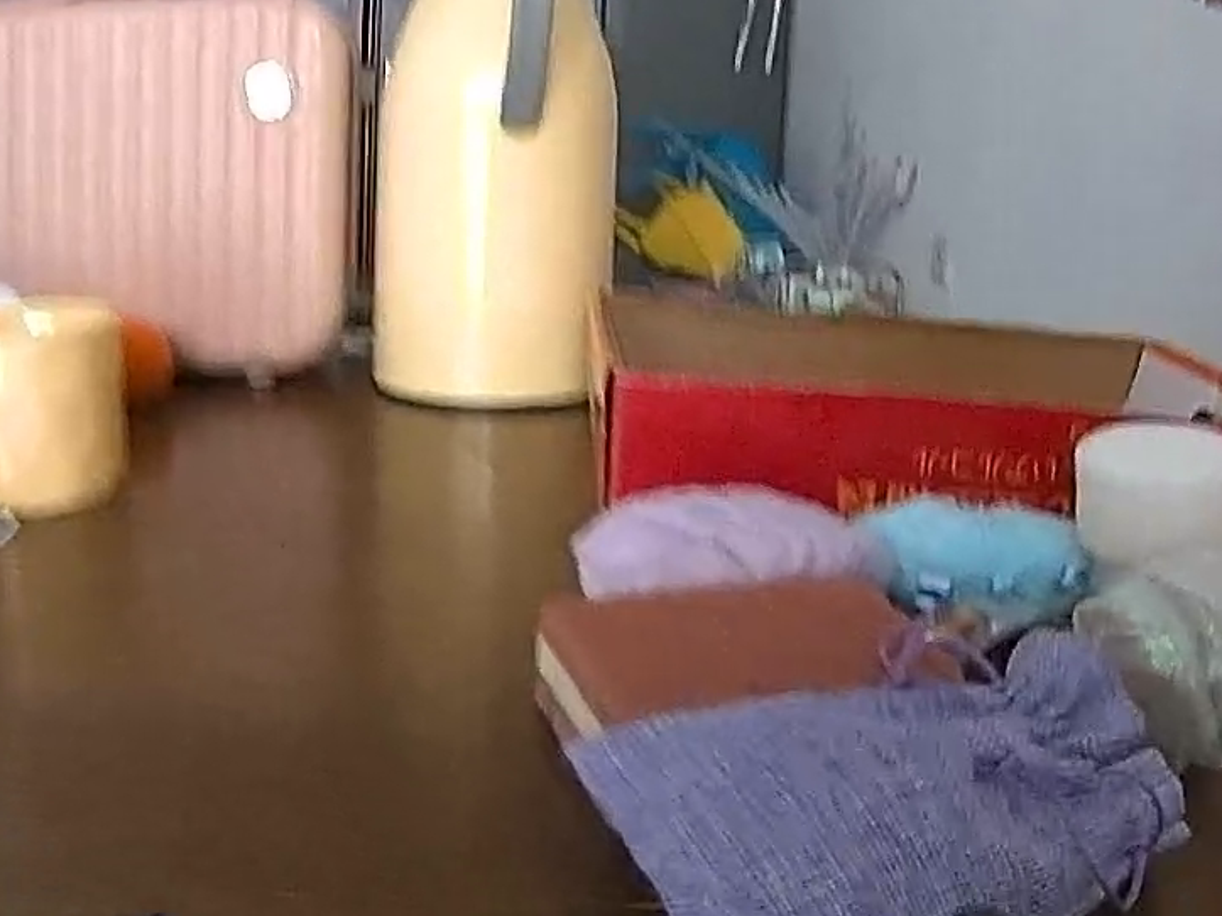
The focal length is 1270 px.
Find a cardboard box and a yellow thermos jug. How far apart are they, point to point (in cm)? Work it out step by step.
Cardboard box: pixel (857, 413), depth ≈ 46.3 cm
Yellow thermos jug: pixel (501, 100), depth ≈ 63.5 cm
Difference across the image ≈ 24.3 cm
Depth difference = 63.5 − 46.3 = 17.2 cm
Total distance = √(difference across the image² + depth difference²) = √(24.3² + 17.2²) = 29.8 cm
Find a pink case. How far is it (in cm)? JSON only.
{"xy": [134, 139], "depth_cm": 66.9}
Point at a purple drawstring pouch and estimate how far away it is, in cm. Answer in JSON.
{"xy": [810, 840], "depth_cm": 24.1}
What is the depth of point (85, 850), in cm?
28.0
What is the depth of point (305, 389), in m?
0.739
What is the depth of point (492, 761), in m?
0.334
